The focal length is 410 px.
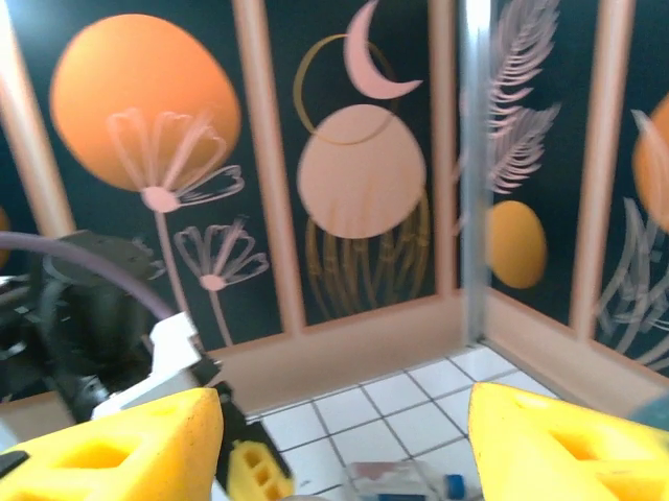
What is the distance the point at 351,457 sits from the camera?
644 millimetres

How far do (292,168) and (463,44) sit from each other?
1.334ft

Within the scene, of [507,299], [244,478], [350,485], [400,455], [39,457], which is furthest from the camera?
[507,299]

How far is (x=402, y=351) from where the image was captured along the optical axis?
36.53 inches

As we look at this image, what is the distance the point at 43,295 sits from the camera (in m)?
0.25

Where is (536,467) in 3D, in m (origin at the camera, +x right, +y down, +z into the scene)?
(0.031, 0.033, 0.063)

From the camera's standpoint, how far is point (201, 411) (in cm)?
8.1

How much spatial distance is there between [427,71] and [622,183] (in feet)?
1.27

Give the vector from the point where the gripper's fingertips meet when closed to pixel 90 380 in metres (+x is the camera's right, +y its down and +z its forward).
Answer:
(-0.159, 0.046, 0.170)

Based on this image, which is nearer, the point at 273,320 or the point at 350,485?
the point at 350,485

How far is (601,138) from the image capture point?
0.60m

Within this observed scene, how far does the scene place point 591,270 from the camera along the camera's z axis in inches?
26.06

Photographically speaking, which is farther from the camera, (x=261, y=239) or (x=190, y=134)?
(x=261, y=239)

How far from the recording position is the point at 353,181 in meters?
0.79

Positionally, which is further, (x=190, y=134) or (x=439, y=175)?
(x=439, y=175)

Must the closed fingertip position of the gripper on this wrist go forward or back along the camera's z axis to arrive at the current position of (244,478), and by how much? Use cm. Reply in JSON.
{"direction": "forward", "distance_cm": 15.3}

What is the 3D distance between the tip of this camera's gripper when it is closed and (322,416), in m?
0.70

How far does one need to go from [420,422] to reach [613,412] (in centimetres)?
31.4

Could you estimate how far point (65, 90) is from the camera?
1.947 feet

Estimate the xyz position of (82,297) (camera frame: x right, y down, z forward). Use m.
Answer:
(-0.145, 0.025, 0.236)

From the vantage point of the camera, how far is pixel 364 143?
0.77 meters

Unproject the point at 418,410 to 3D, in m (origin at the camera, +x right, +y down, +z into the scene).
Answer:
(0.150, 0.277, 0.730)

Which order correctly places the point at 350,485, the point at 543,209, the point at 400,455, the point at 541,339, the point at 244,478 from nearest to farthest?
the point at 244,478
the point at 350,485
the point at 400,455
the point at 543,209
the point at 541,339

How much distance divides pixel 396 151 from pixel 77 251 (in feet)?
2.13

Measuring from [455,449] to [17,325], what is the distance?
599mm

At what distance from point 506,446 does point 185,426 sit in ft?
0.19

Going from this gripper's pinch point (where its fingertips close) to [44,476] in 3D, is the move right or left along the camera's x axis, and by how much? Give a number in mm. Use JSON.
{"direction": "left", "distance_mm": 43}
